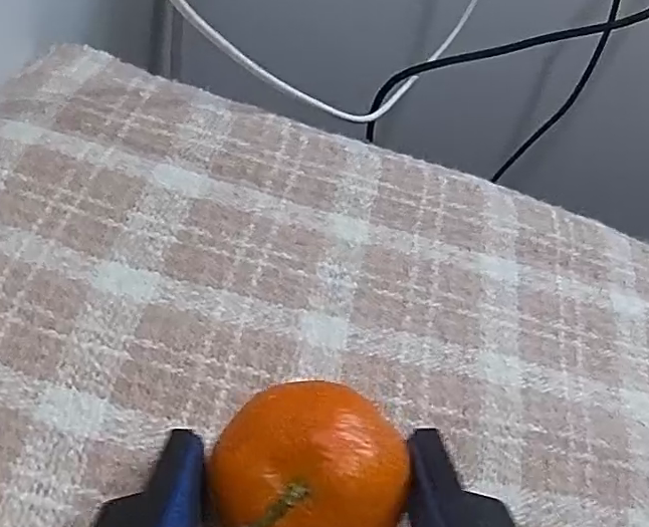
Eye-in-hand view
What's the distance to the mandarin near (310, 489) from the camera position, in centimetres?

10 centimetres.

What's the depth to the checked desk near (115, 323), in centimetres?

14 centimetres.

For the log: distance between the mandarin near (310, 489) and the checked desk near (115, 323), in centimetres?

7 centimetres.

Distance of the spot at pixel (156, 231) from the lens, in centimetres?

16 centimetres.

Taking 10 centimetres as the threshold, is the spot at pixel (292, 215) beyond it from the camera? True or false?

True.

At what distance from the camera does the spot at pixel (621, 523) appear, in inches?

5 inches.

